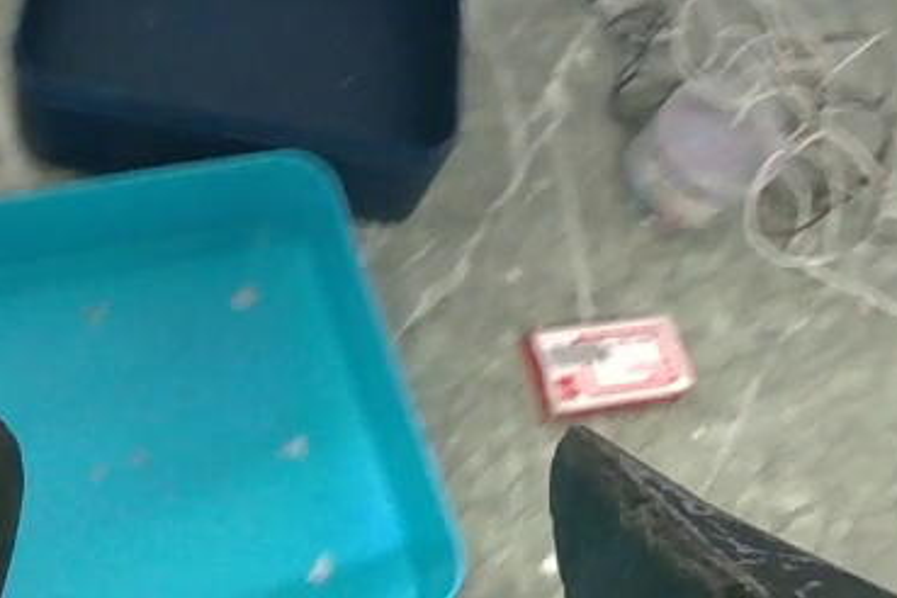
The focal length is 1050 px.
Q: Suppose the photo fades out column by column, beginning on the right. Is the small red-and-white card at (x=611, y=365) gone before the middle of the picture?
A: yes
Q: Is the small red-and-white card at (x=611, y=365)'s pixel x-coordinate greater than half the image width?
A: yes
